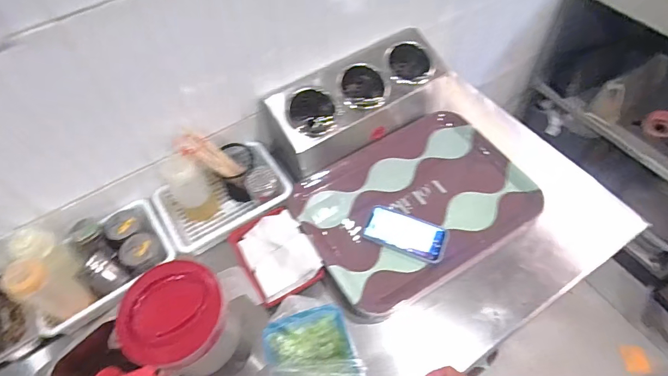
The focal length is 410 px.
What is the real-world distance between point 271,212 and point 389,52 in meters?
0.416

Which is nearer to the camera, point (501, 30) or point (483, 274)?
point (483, 274)

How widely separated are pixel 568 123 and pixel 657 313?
31.23 inches

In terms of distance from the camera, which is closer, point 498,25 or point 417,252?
point 417,252

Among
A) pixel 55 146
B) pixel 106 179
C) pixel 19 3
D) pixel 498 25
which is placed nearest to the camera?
pixel 19 3

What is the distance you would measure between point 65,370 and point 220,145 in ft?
1.567

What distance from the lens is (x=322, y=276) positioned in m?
0.753

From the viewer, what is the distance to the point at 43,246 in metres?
0.687

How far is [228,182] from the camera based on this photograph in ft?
2.821

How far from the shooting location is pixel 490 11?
1115mm

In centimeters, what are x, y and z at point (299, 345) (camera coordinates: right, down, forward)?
(-5.2, 23.8, 61.9)

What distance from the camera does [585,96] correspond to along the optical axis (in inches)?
61.06

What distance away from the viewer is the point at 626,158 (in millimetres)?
1574

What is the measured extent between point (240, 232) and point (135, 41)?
1.293ft

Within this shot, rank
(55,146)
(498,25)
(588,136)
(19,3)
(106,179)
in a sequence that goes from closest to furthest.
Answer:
1. (19,3)
2. (55,146)
3. (106,179)
4. (498,25)
5. (588,136)

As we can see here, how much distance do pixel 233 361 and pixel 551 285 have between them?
593 mm

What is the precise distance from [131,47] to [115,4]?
0.236 feet

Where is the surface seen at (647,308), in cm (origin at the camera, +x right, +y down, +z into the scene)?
(121.9, 46.8, 159.2)

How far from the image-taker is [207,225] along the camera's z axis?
85.4cm

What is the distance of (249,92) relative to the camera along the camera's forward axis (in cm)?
81.5

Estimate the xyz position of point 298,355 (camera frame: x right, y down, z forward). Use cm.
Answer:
(-5.3, 25.2, 61.5)

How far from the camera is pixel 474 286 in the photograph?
0.787 meters

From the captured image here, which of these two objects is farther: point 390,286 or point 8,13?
point 390,286
